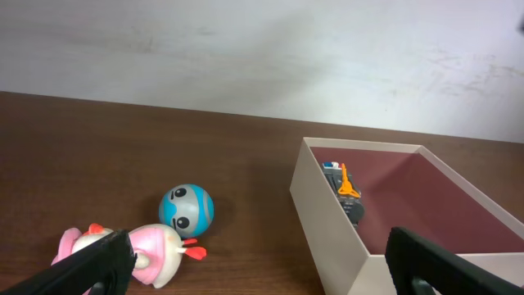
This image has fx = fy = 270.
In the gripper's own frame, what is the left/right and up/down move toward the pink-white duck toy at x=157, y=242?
In its own frame, the gripper should go toward the pink-white duck toy at x=157, y=242 by 3.6 inches to the left and 4.2 inches down.

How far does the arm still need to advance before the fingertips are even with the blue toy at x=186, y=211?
Projected onto the approach axis, the distance from the fingertips to the blue toy at x=186, y=211 comes to 5.6 inches.

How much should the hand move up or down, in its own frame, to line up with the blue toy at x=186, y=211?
The gripper's vertical error to the blue toy at x=186, y=211, expressed in its own frame, is 4.1 inches down.

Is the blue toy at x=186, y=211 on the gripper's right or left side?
From the hand's current position, the blue toy at x=186, y=211 is to the left.

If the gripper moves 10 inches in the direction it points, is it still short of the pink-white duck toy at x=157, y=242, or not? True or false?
false

